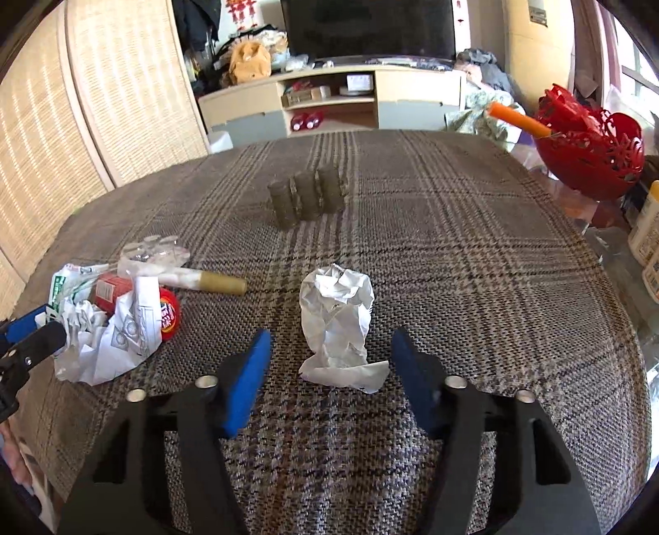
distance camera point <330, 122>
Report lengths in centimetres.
About 132.9 centimetres.
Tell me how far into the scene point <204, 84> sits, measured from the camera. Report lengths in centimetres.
The depth is 121.9 centimetres.
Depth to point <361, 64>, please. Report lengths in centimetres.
The camera is 97.8 centimetres from point <361, 64>.
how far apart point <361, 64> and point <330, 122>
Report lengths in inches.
Around 16.6 inches, point to point.
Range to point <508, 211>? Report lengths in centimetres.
Point <508, 211> sits about 18.6 centimetres away.
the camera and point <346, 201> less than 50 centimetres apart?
Yes
